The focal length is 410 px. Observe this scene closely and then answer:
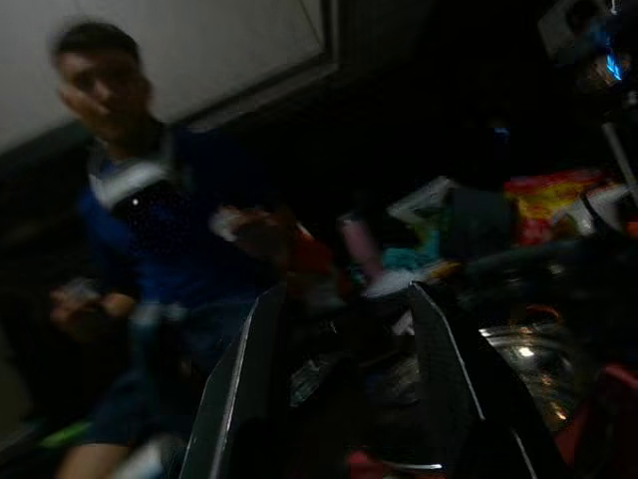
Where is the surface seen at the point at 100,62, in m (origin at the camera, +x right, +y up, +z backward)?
(-0.400, 0.315, -0.742)

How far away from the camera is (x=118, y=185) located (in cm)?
84.3

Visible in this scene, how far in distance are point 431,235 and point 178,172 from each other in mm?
657

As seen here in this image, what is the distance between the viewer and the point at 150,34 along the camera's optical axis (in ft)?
2.825

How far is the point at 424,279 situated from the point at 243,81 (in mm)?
666

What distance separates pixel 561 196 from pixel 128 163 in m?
0.852

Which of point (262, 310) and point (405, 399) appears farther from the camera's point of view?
point (405, 399)

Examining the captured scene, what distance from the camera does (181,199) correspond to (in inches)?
35.22

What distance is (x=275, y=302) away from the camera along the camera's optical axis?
0.305 ft

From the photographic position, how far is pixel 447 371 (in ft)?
0.260

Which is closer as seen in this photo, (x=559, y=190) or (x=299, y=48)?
(x=559, y=190)

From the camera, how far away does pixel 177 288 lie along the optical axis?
2.897 feet

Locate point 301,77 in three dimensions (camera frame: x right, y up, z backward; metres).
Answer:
(-0.043, 0.418, -1.081)

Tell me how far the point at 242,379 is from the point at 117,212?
88.9cm

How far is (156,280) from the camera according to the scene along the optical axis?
0.897m

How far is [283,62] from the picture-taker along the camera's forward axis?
102.2 centimetres

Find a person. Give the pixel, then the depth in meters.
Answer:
(129,210), 0.868 meters

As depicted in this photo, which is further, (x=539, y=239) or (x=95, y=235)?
(x=95, y=235)
